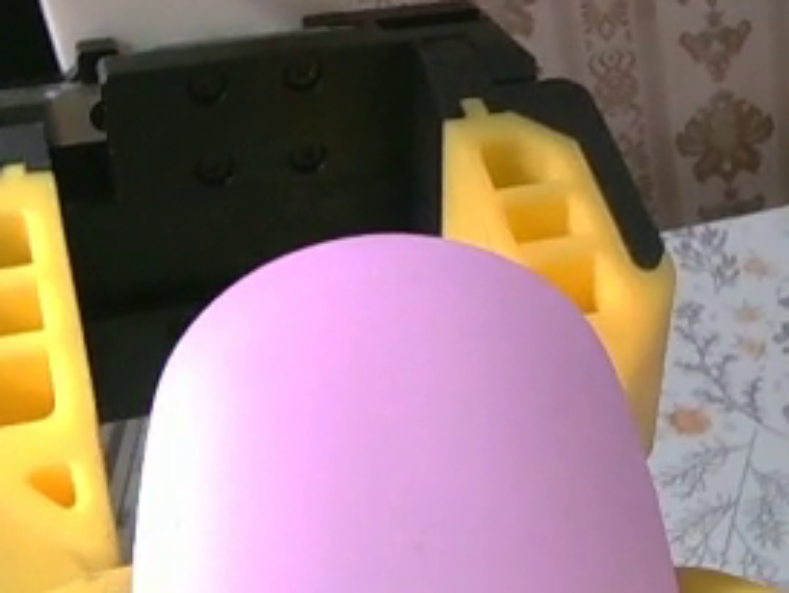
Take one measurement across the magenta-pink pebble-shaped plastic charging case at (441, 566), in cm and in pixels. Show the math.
True size ≈ 4.0 cm
Endpoints: (134, 566), (671, 566)
Apparent size = 671 − 134 = 537 px
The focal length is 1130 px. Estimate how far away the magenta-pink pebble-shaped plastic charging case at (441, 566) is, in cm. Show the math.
Distance = focal length × true size ÷ apparent size = 1130 × 4.0 ÷ 537 = 8.4 cm
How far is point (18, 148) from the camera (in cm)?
16.7
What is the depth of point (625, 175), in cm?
17.1
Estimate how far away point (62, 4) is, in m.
0.185
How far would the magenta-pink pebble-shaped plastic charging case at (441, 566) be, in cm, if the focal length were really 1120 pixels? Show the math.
Distance = focal length × true size ÷ apparent size = 1120 × 4.0 ÷ 537 = 8.3 cm
